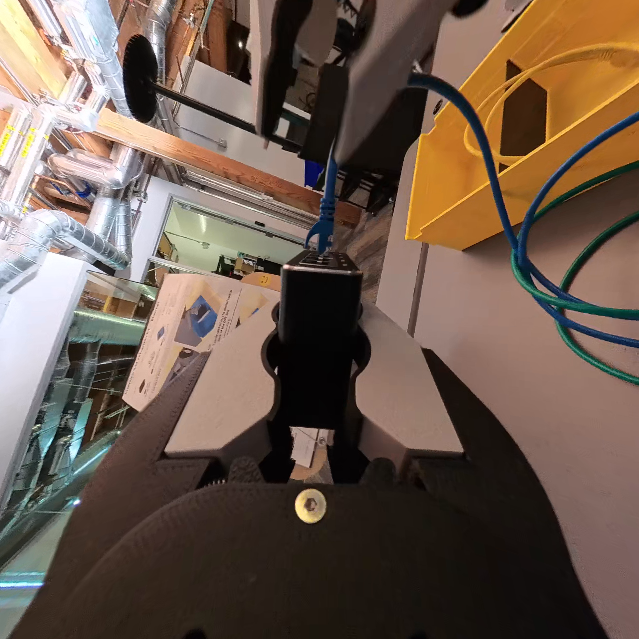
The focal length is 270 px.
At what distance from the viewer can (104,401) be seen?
4.963 m

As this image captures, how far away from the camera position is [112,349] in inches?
180.32

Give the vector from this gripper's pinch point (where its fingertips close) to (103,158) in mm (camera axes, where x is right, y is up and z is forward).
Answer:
(-2223, 1645, 2606)

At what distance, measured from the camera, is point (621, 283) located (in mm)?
248

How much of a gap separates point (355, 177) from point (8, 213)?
8.799 ft

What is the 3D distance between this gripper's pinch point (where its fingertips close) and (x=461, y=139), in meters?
0.497

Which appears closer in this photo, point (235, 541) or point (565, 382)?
point (235, 541)

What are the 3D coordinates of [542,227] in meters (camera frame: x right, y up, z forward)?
(0.277, 0.114, 0.332)

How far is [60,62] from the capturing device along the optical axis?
2.358 meters

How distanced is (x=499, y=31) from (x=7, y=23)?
2.950m

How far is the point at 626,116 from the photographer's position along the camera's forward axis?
0.212 meters

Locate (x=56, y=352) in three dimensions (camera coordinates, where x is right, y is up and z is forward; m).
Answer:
(-2.221, -0.276, 2.260)

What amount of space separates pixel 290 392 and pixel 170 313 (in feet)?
1.748

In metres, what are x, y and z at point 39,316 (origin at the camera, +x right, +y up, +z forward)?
(-2.294, 0.029, 2.193)

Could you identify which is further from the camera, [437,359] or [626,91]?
[626,91]

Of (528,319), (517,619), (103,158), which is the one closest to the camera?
(517,619)

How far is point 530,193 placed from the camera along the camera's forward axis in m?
0.304

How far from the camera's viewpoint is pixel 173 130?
351.4 cm

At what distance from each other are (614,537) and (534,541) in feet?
0.937

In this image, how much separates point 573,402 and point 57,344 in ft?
10.328

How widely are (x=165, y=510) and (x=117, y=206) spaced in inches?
156.75

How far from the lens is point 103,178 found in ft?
8.587

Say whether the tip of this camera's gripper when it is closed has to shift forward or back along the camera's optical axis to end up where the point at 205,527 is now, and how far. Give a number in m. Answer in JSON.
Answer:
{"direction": "back", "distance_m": 0.105}

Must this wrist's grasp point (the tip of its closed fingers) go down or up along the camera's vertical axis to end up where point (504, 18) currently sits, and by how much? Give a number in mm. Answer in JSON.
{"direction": "up", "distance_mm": 598}

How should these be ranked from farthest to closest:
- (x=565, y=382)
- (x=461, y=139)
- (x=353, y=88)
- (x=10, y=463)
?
(x=10, y=463) > (x=461, y=139) > (x=565, y=382) > (x=353, y=88)

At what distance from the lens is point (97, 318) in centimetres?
357.3
